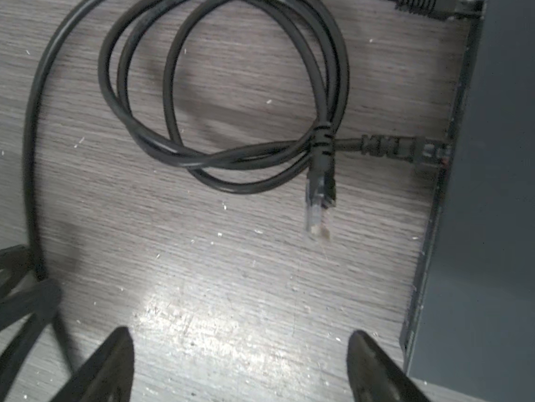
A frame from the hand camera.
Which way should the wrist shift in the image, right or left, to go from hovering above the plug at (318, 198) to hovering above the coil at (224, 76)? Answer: left
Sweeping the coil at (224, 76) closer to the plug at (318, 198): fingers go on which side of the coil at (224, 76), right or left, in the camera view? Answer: left
